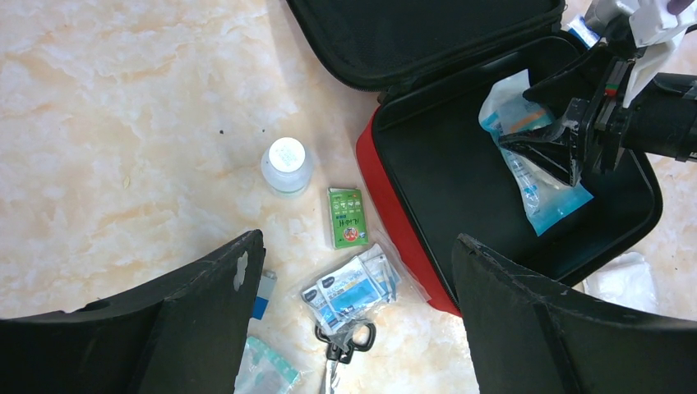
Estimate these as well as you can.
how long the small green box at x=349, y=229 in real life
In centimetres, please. close to 5.9cm
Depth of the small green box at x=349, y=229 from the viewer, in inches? It's about 14.3in away.
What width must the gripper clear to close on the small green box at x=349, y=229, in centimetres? Maybe 3.4cm.
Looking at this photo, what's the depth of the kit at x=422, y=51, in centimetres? The kit at x=422, y=51 sits about 32.4cm away.
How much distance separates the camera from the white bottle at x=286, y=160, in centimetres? Estimated at 28.0cm.
